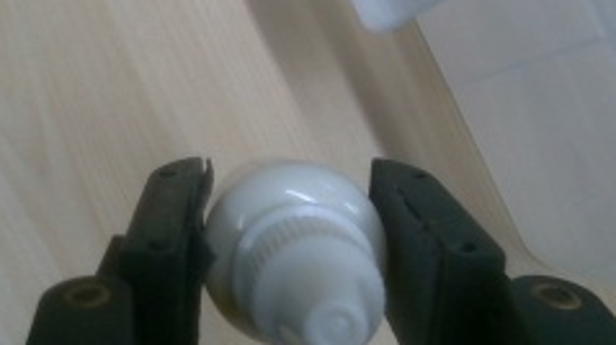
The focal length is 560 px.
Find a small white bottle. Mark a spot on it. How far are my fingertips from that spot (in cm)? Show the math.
Where the fingertips would meet: at (277, 197), depth ≈ 11.2 cm
Small white bottle: at (292, 233), depth ≈ 8.0 cm
Ahead = object depth - fingertip depth = 8.0 - 11.2 = -3.2 cm
Right of the fingertips ≈ 0.0 cm
Down from the fingertips ≈ 0.3 cm
Total distance = √(ahead² + right² + down²) = √((-3.2)² + 0.0² + 0.3²) = 3.2 cm
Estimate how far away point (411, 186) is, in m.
0.092
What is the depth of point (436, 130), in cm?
21.8
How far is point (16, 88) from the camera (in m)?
0.205
